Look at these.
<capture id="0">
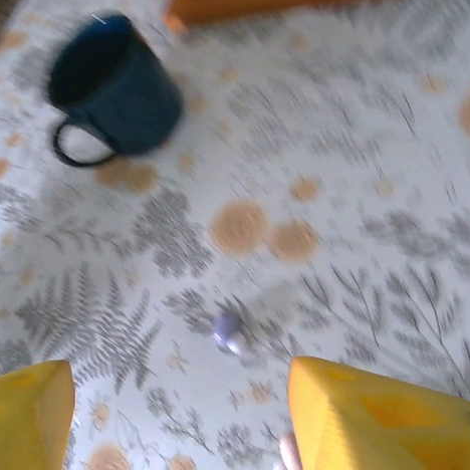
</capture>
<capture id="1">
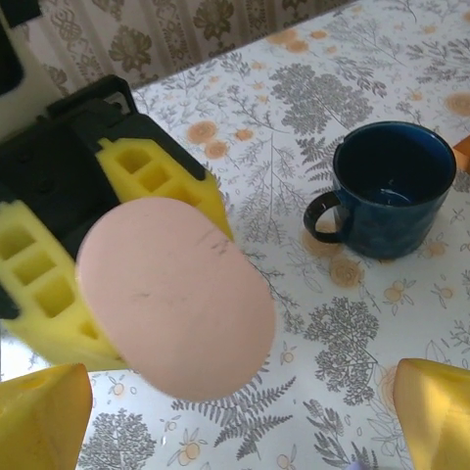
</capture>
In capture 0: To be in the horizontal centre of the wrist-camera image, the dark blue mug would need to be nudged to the right.
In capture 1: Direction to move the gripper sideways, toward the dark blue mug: right.
